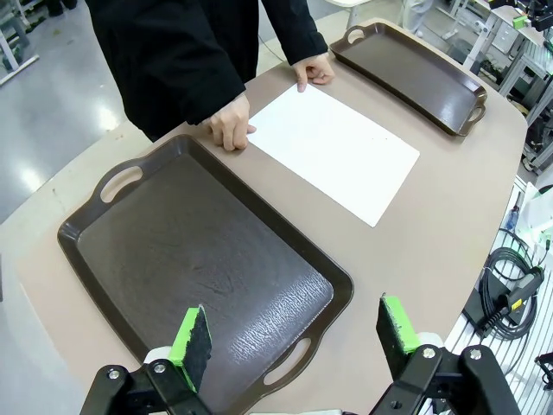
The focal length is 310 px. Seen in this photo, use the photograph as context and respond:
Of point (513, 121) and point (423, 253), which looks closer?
point (423, 253)

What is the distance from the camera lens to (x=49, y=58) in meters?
2.04

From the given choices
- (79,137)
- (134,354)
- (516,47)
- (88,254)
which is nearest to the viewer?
(134,354)

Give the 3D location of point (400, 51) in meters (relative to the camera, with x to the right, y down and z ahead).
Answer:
(0.351, -0.449, 0.747)

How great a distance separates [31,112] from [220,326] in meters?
2.37

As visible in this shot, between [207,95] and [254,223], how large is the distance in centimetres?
21.7

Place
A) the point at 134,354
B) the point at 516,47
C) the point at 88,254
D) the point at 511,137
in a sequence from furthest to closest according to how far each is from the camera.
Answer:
the point at 516,47, the point at 511,137, the point at 88,254, the point at 134,354

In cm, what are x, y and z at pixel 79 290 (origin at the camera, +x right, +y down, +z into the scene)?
(-30.4, 12.2, 40.7)

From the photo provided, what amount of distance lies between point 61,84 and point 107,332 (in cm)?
235.5

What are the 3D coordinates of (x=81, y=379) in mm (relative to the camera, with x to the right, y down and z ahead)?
(-282, 244, 346)

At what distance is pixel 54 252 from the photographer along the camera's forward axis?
1.405 ft

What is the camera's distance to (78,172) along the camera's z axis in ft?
5.01

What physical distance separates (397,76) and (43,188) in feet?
6.04

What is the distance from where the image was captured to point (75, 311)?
39.1 cm

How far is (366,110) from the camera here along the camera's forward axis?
2.035ft

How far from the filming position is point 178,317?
0.40 m

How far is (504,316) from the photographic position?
1.787 ft

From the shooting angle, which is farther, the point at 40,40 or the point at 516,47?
the point at 516,47

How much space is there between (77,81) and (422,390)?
8.508 ft

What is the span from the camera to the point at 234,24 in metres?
0.58

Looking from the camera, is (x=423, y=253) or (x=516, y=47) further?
(x=516, y=47)

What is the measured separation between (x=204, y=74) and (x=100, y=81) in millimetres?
1973

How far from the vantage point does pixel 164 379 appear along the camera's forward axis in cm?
8.5
